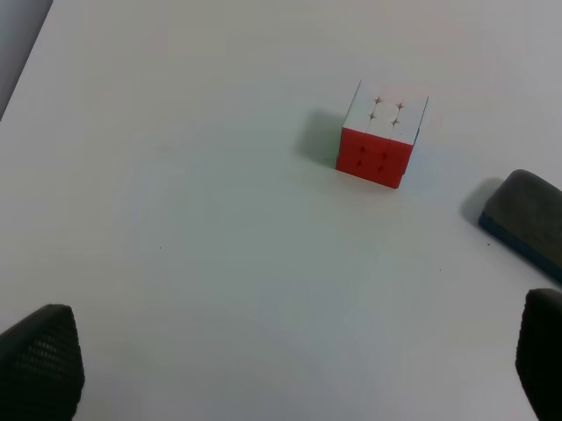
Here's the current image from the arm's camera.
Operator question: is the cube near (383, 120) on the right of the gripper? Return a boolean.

true

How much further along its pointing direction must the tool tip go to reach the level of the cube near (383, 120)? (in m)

0.304

